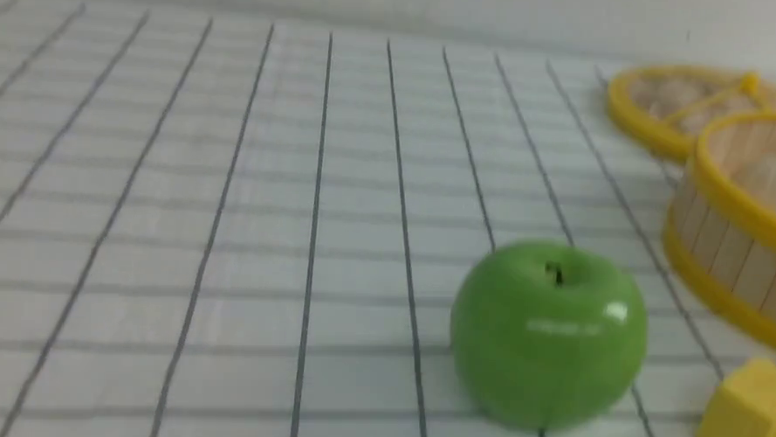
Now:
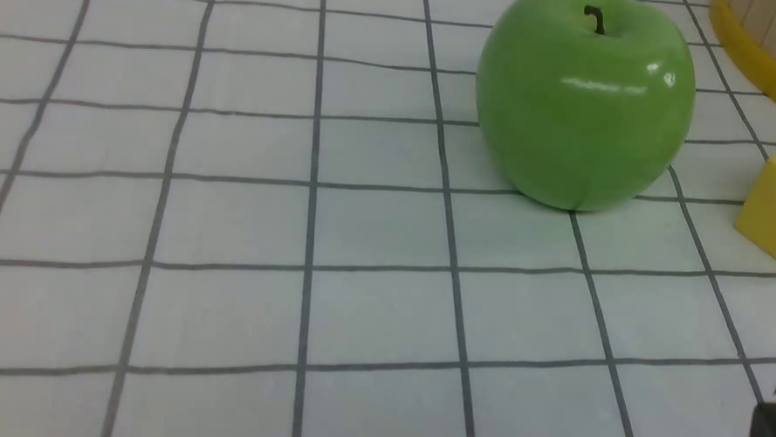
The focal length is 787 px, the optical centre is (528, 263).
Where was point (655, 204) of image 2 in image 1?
[619, 422]
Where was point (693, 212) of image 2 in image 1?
[655, 429]
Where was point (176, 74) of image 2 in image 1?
[173, 316]
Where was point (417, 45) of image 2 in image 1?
[397, 281]
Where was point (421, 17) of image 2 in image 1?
[401, 257]
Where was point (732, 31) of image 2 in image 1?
[682, 259]
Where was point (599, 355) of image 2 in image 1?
out of view
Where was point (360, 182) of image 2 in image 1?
[340, 411]
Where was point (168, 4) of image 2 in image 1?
[171, 252]
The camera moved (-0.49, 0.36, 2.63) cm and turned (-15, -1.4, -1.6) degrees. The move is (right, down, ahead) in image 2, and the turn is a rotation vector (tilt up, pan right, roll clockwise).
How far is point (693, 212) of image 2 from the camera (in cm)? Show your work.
Same point in image 1: (655, 429)
Lens distortion: small
With the camera's turn undone = (655, 429) rotated by (15, 1.4, 1.6) degrees = (670, 224)
Parallax in x = 670 - 693 = -23 px
Pixels from centre = 670 - 528 = 142 px
Depth = (focal length * move right - pixels from centre * move ahead) / parallax = (787 * (-0.49) - 142 * 2.63) / (-23) = (-385.63 - 373.46) / (-23) = -759.09 / (-23) = 33.0 cm
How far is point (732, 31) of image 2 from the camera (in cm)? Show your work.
Same point in image 1: (682, 259)
Lens distortion: small
With the camera's turn undone = (682, 259) rotated by (15, 1.4, 1.6) degrees = (711, 52)
Parallax in x = 711 - 732 = -21 px
Pixels from centre = 711 - 528 = 183 px
Depth = (focal length * move right - pixels from centre * move ahead) / parallax = (787 * (-0.49) - 183 * 2.63) / (-21) = (-385.63 - 481.29) / (-21) = -866.92 / (-21) = 41.3 cm
